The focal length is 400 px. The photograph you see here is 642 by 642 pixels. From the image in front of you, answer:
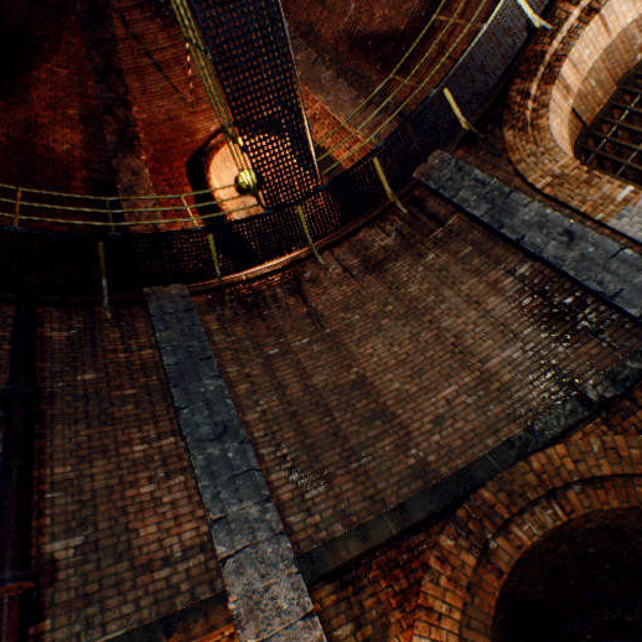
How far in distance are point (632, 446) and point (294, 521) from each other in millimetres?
3661

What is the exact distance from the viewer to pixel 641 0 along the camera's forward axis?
635 cm

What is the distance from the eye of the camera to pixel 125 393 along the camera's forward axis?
5.19 meters

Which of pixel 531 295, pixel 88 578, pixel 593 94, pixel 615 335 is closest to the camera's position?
pixel 88 578

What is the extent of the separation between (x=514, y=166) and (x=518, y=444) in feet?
14.9

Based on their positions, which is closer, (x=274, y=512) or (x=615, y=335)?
(x=274, y=512)

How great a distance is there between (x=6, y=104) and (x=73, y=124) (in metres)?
1.11

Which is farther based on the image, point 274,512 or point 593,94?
point 593,94

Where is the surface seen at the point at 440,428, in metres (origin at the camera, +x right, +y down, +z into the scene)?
(1.51, 1.36, 4.87)

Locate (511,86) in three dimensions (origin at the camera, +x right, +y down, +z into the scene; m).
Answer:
(3.34, -4.08, 7.09)

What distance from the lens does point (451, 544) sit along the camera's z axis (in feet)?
12.6

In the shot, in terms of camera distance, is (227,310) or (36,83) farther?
(36,83)

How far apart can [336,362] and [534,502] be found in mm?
3017

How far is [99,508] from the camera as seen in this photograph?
3954 millimetres

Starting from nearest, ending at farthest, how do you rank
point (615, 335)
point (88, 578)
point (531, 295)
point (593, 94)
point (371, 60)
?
point (88, 578)
point (615, 335)
point (531, 295)
point (593, 94)
point (371, 60)

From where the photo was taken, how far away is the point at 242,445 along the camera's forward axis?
15.2 feet

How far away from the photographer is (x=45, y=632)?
307 centimetres

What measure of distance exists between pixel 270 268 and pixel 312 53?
5.68m

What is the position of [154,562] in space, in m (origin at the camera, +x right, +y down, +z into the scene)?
(-1.58, 2.30, 3.68)

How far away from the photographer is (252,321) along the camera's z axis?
6623 mm

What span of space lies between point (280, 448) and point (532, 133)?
6.47m

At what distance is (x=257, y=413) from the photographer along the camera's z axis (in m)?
5.24

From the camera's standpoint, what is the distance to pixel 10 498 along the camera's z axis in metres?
3.40
